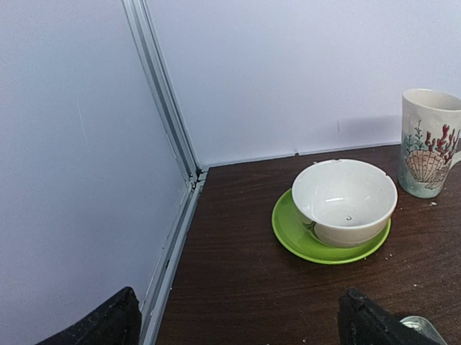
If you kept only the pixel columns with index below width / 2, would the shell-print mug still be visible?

no

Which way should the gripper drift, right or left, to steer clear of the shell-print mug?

left

